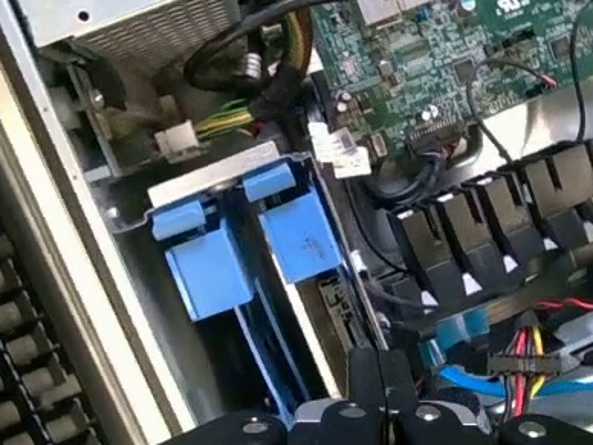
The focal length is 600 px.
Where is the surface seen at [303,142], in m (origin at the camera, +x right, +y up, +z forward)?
(0.004, 0.038, 0.288)

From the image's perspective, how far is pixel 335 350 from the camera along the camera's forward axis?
8.36 inches

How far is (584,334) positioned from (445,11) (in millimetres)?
189

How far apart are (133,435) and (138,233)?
0.668 feet

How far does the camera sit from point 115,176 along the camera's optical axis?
8.17 inches

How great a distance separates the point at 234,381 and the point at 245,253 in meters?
0.07

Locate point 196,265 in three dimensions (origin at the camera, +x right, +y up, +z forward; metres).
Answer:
(-0.033, -0.014, 0.202)

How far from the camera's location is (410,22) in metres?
0.33

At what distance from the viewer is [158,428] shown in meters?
0.37

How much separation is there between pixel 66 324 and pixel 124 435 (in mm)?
75

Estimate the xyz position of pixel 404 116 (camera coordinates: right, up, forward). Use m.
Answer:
(0.062, 0.060, 0.339)

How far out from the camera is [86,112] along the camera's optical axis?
0.20m

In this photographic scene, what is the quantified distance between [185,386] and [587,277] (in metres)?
0.18

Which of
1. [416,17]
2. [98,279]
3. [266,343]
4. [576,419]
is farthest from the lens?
[98,279]

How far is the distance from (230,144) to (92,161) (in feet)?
0.24

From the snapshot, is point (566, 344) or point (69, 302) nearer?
point (566, 344)

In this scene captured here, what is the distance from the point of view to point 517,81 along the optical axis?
1.117ft

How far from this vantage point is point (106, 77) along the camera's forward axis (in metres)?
0.22

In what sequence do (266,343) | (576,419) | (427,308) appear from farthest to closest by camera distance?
(427,308) > (266,343) > (576,419)

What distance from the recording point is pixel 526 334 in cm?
18.2

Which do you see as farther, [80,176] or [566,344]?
[566,344]

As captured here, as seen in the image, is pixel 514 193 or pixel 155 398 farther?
pixel 155 398

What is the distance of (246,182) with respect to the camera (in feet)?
0.65
